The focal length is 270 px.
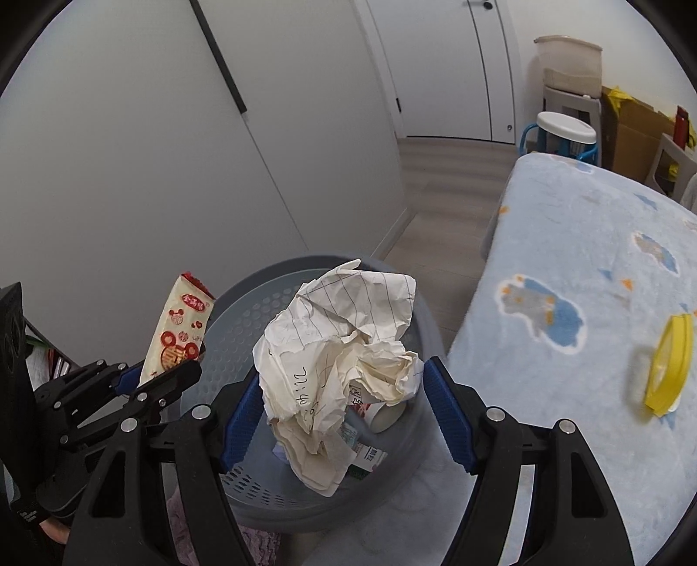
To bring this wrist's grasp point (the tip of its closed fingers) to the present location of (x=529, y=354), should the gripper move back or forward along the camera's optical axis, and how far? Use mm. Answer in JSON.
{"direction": "forward", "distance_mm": 32}

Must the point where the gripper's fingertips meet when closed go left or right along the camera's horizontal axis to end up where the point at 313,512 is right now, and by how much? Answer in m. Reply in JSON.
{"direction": "left", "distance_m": 0.022}

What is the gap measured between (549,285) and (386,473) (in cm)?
20.2

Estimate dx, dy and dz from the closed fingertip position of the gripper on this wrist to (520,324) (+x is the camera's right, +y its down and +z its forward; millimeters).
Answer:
(134, -11, 50)

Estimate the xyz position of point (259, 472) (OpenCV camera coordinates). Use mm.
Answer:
(-101, 206, 242)

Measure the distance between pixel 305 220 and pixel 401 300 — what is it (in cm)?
54.1

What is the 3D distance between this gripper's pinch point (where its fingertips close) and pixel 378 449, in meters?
0.28

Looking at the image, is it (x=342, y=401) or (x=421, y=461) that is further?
(x=421, y=461)

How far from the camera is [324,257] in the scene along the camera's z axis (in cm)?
27.7

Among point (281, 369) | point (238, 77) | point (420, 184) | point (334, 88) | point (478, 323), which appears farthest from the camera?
point (420, 184)

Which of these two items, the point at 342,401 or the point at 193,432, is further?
the point at 342,401

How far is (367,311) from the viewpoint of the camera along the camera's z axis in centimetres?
10.8

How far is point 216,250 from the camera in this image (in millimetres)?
444

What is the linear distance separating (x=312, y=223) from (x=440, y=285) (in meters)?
0.43

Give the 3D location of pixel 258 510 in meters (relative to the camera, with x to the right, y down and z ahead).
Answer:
(-0.060, 0.144, 0.125)

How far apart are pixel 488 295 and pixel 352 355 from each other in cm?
15.6

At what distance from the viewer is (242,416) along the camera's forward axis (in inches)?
3.11

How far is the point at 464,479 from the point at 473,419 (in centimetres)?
9.7

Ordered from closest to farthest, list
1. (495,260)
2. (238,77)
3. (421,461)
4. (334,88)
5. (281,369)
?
(281,369) → (421,461) → (495,260) → (238,77) → (334,88)

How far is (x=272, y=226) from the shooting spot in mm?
534

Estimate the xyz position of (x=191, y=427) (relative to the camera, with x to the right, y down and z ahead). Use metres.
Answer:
(-0.048, 0.041, 0.063)

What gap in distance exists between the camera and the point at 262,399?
98 millimetres

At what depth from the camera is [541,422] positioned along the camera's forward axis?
12.8cm

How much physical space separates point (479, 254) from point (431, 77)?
127.4 cm

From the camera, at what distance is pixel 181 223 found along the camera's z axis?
0.37m

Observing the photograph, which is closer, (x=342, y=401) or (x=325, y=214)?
(x=342, y=401)

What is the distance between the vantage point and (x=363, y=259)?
250 millimetres
